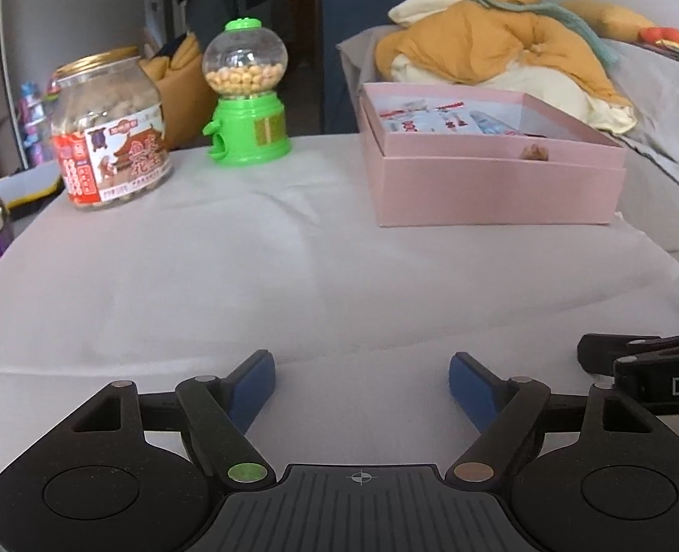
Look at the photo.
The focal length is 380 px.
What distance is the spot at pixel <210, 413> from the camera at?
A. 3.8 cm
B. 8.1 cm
B.
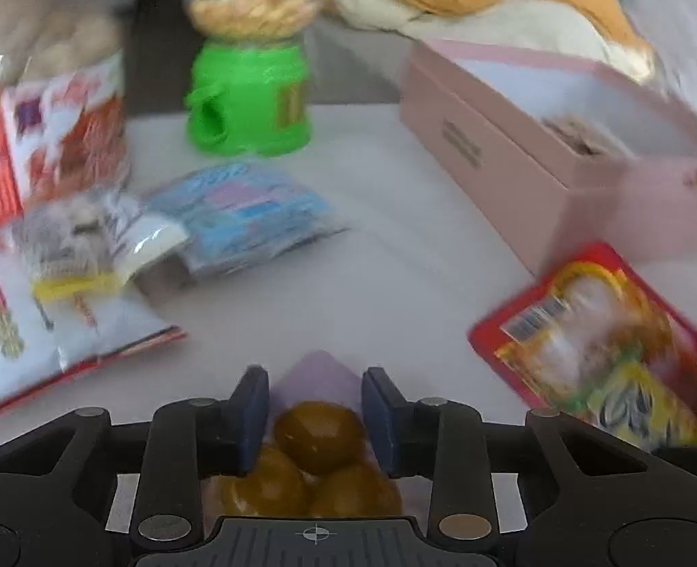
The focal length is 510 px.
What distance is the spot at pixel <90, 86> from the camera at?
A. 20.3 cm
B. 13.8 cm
A.
